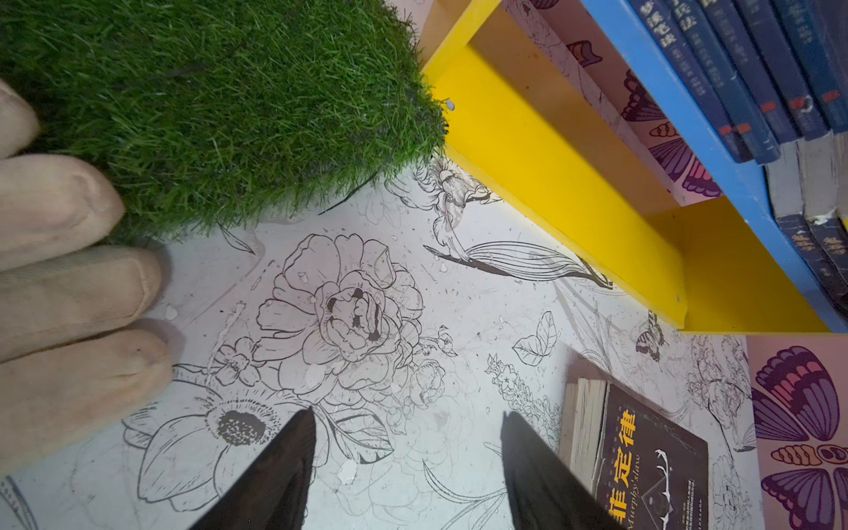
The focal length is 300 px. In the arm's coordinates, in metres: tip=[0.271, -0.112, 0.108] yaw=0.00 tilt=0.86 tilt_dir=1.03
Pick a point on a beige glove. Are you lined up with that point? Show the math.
Beige glove: at (69, 389)
Where the gripper would land if it went straight down: (317, 387)
Offset right in the image ≈ -0.103 m
Offset up in the image ≈ 0.008 m
Image right, in the arm's axes = (cos(yaw), sin(yaw)) = (cos(0.00), sin(0.00)) = (1.000, 0.000)
Image up, in the arm's axes = (-sin(yaw), cos(yaw)) = (0.000, 1.000)
Move = offset right * image right + offset up * image up = -0.103 * (1.000, 0.000) + 0.008 * (0.000, 1.000) = (-0.103, 0.008) m
Target = tip + move = (0.271, -0.112) + (-0.103, 0.008) = (0.168, -0.104) m
Distance to move = sqrt((-0.103)^2 + 0.008^2) = 0.103 m
Lined up (within 0.02 m)? 0.103 >= 0.02, so no
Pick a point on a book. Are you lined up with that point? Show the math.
Book: at (640, 462)
Where the gripper would land if it went straight down: (317, 387)
Offset right in the image ≈ 0.292 m
Offset up in the image ≈ -0.080 m
Image right, in the arm's axes = (cos(yaw), sin(yaw)) = (cos(0.00), sin(0.00)) = (1.000, 0.000)
Image up, in the arm's axes = (-sin(yaw), cos(yaw)) = (0.000, 1.000)
Move = offset right * image right + offset up * image up = 0.292 * (1.000, 0.000) + (-0.080) * (0.000, 1.000) = (0.292, -0.080) m
Target = tip + move = (0.271, -0.112) + (0.292, -0.080) = (0.563, -0.192) m
Distance to move = sqrt(0.292^2 + (-0.080)^2) = 0.303 m
Lined up (within 0.02 m)? 0.303 >= 0.02, so no
